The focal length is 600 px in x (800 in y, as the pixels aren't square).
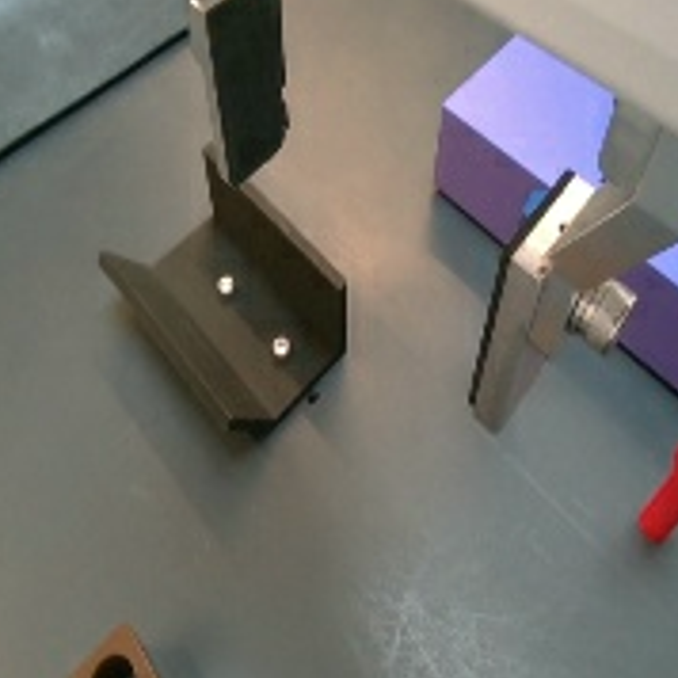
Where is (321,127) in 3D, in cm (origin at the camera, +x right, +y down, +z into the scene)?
(-1.3, -11.9, 45.4)

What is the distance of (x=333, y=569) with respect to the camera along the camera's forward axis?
299 millimetres

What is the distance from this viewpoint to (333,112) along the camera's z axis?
46.1 centimetres

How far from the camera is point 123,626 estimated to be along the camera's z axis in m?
0.255

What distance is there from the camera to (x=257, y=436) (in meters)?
0.334

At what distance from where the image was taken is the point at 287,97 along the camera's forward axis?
469 mm

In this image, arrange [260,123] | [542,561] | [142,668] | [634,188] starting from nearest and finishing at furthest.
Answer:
[634,188] < [260,123] < [142,668] < [542,561]

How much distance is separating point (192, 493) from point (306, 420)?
70mm

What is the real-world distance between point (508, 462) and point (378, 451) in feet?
0.236

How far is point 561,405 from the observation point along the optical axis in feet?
1.131

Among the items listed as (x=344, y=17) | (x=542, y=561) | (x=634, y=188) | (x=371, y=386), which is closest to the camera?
(x=634, y=188)

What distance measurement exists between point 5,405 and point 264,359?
0.152 metres

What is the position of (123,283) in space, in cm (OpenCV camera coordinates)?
(-12.1, -2.3, 33.4)

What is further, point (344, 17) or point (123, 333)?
point (344, 17)

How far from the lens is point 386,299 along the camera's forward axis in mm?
380

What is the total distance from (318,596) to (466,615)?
0.074m

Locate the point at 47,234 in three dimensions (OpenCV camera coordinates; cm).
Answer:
(-19.8, -5.3, 40.3)

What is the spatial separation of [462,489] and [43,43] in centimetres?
38.7

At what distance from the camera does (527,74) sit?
0.398 meters

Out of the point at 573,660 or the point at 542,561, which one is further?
the point at 542,561

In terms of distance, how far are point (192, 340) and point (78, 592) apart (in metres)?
0.115

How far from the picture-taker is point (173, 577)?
0.297 metres

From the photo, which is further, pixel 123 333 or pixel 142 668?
pixel 123 333
